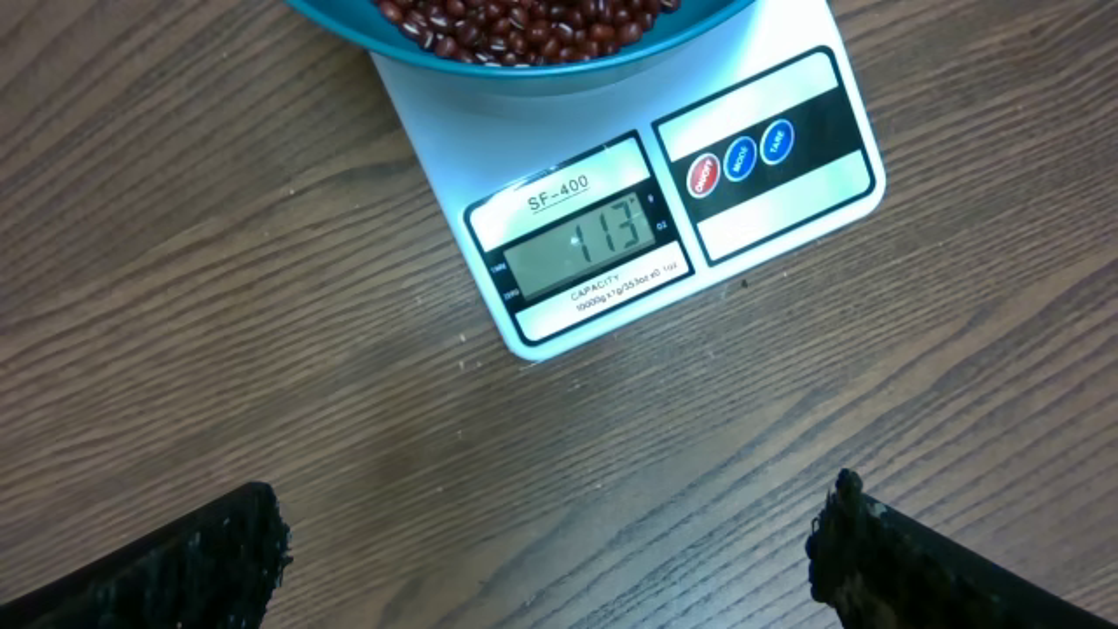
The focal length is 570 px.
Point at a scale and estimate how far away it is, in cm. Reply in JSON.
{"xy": [626, 189], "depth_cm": 20.3}
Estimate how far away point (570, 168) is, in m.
0.20
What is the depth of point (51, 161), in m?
0.22
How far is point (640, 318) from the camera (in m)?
0.22
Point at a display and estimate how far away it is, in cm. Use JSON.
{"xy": [607, 233], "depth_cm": 20.5}
